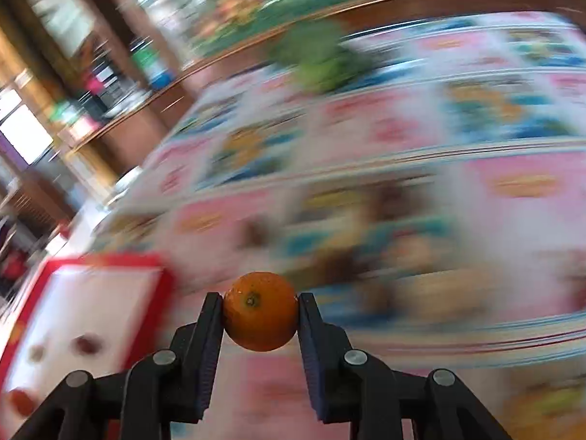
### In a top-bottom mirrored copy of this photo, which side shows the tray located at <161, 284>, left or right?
left

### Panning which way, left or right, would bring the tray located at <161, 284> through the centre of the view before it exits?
left

